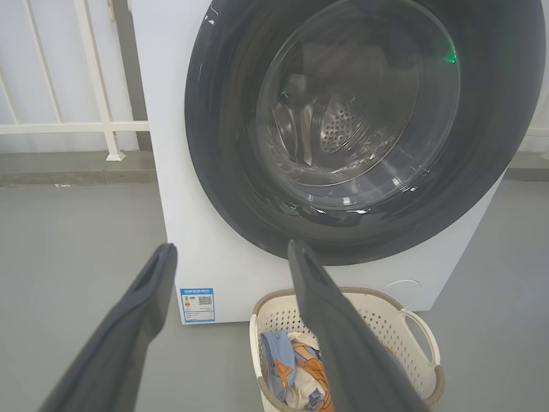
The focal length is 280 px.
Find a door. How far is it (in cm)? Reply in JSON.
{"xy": [229, 189], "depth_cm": 41.7}
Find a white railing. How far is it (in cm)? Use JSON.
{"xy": [7, 129], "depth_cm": 113.5}
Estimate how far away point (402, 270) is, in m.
0.571
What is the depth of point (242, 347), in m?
0.589
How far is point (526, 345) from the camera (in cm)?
58.2
